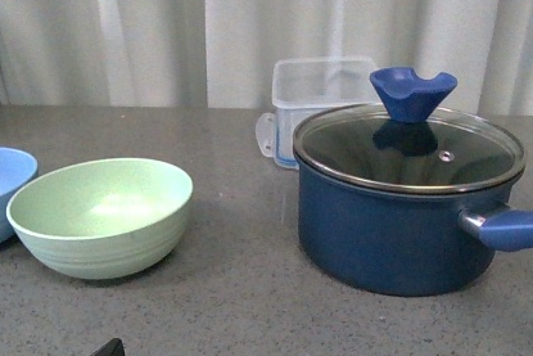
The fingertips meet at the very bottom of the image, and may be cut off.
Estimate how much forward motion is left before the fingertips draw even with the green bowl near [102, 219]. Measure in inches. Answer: Around 12.4 in
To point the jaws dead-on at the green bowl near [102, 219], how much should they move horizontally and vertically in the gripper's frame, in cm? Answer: 16.7 cm to the left; 13.7 cm down
